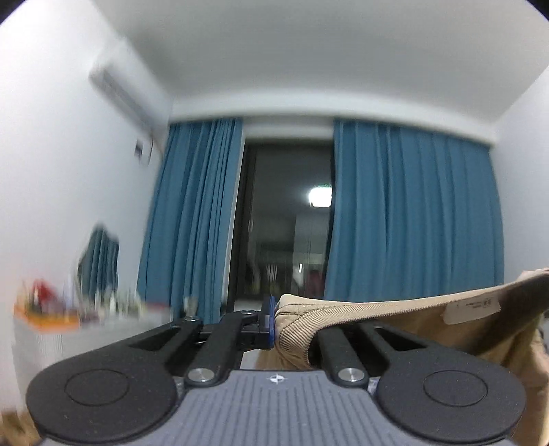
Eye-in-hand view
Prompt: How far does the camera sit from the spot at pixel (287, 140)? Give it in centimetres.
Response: I'd estimate 211.9 cm.

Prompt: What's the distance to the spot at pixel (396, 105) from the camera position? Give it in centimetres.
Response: The depth is 174.4 cm.

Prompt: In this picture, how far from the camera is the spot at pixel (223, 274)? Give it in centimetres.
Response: About 183.1 cm from the camera.

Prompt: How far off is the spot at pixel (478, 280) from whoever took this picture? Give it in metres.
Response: About 1.597 m from the camera.

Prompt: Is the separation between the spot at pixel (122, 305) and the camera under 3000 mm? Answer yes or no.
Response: Yes

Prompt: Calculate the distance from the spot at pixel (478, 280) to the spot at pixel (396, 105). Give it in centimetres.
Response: It comes to 160.4 cm.

